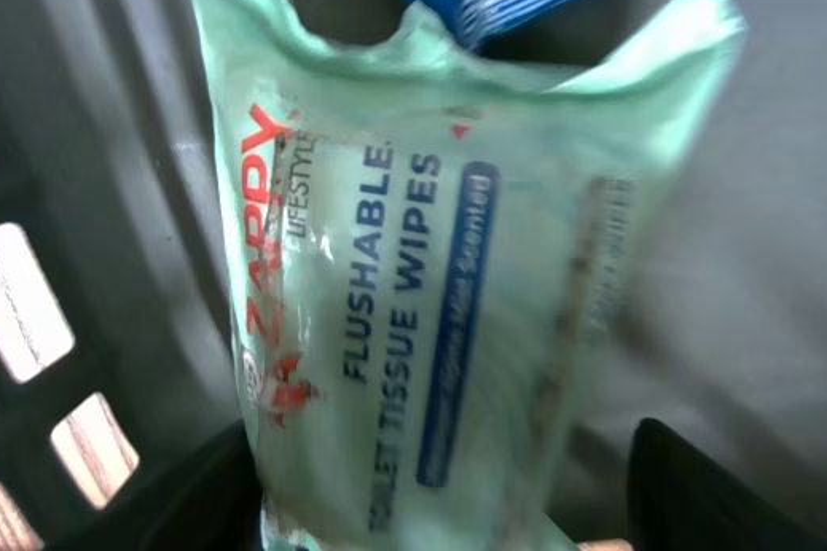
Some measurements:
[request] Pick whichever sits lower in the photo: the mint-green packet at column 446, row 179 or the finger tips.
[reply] the finger tips
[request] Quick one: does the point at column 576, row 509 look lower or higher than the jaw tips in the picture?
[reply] lower
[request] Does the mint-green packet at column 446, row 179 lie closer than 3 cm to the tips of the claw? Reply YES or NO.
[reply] NO
